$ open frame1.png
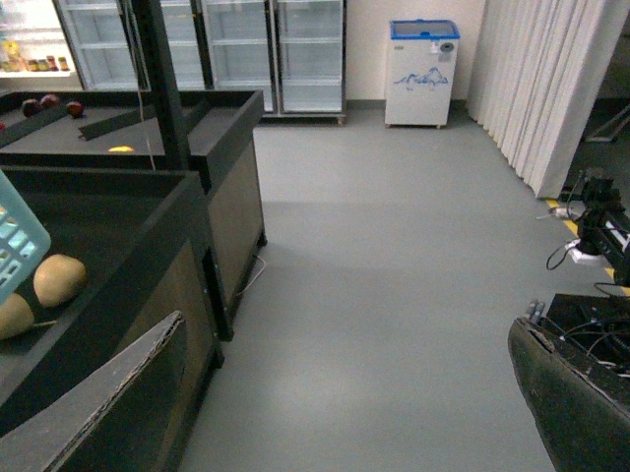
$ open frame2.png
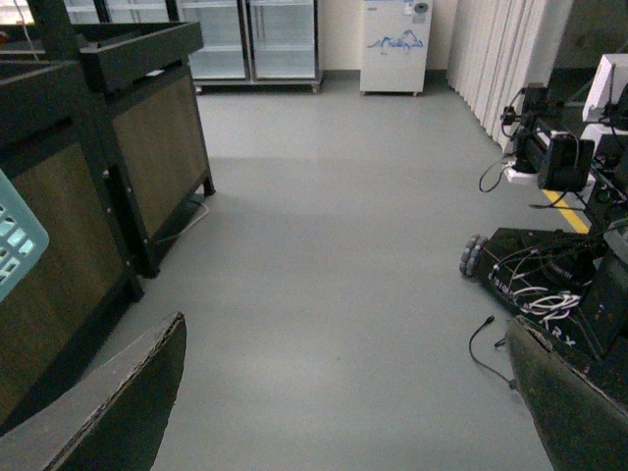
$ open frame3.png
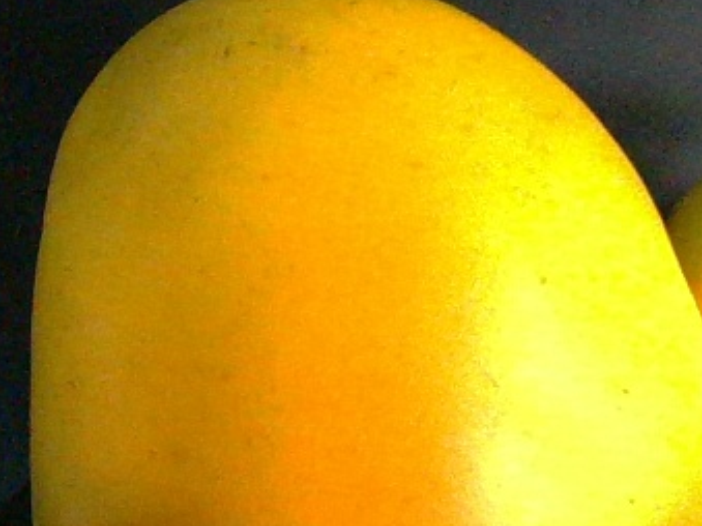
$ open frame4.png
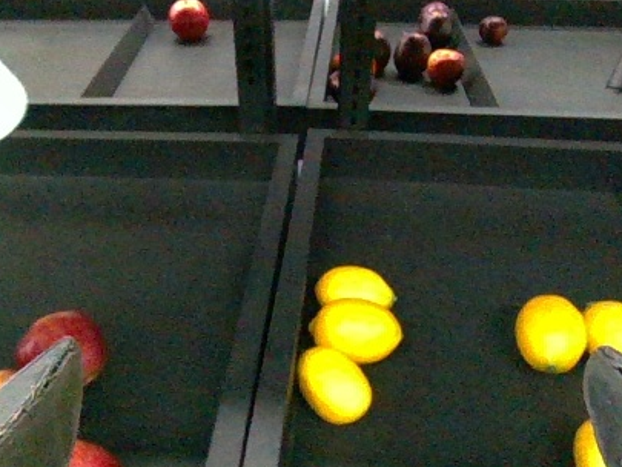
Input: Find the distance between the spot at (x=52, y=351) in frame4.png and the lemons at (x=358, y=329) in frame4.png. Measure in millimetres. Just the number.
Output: 539
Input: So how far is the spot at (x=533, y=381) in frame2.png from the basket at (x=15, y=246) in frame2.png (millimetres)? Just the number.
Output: 544
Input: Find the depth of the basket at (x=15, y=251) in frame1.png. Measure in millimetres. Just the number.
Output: 513
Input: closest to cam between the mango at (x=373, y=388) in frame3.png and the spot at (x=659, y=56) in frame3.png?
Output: mango at (x=373, y=388) in frame3.png
